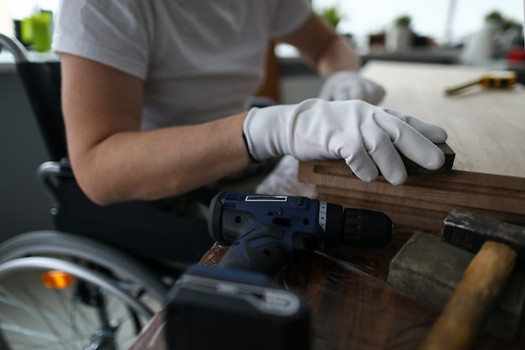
> Which is the far one, the cordless drill located at 287,229 or the yellow hand tool located at 488,81?
yellow hand tool
> Which is the far one, pixel 484,293 or the white work glove located at 345,137?
white work glove located at 345,137
> Which is the far one, the chair backrest located at 46,102 or pixel 4,109?
pixel 4,109
> How much distance separates the camera from pixel 204,74, in cm?
86
> Give me the depth of pixel 199,242. Answer in cm.
77
> Could you tell me how far apart the white work glove located at 345,137 and pixel 4,109 really are, in cm?
113
